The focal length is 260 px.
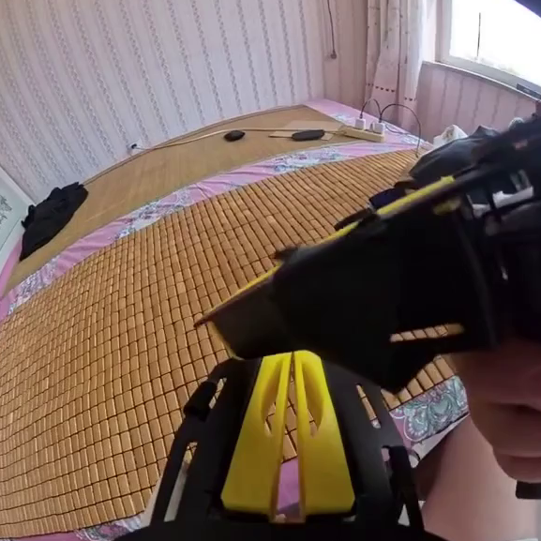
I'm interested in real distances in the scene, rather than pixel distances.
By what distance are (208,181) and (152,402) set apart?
802 millimetres

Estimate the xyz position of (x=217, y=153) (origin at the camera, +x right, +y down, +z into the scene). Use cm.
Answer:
(-24.3, -55.0, 118.8)

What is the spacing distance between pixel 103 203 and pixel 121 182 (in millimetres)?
199

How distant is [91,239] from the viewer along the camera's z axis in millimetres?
894

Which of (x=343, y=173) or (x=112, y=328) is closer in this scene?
(x=112, y=328)

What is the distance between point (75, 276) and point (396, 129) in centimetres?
147.4

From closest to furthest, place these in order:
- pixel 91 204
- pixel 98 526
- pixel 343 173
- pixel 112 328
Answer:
pixel 98 526, pixel 112 328, pixel 343 173, pixel 91 204

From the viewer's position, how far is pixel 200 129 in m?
1.583

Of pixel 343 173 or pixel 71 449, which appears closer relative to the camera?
pixel 71 449

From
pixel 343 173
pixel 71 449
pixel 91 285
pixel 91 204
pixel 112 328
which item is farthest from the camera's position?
pixel 91 204

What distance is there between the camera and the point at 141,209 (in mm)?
945

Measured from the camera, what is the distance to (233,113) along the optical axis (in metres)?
1.661

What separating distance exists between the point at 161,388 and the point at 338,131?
126.3 centimetres

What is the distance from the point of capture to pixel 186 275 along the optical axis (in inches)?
24.73

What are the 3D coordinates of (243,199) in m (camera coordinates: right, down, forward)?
(-0.086, -0.225, 0.830)

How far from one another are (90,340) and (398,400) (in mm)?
675

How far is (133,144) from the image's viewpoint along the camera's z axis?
1.526 m

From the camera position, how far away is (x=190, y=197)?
913 mm

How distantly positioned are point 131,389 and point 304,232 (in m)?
0.528

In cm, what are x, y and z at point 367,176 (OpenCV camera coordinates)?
(31.0, -32.7, 84.1)

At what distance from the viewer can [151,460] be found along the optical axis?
1.101 ft

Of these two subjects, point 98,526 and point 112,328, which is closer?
point 98,526

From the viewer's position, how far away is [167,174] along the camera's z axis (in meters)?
1.134
